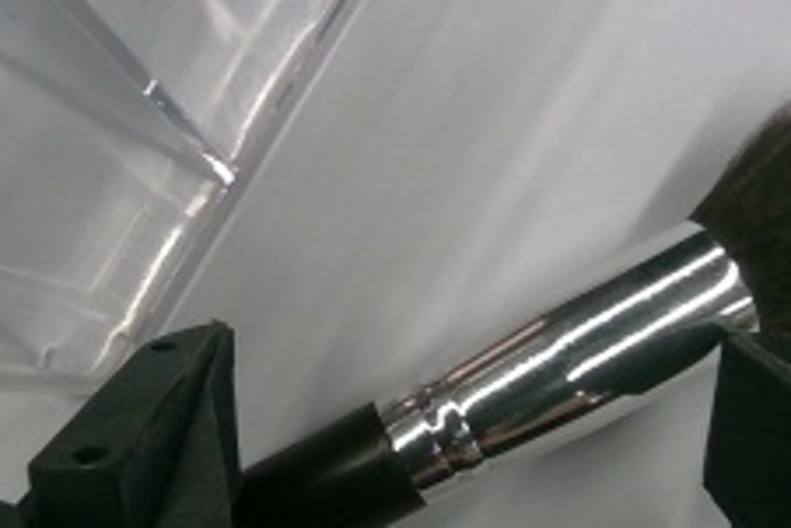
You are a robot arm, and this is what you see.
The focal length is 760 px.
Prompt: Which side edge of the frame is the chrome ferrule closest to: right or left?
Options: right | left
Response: right

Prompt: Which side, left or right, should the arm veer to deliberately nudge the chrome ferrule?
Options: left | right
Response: right

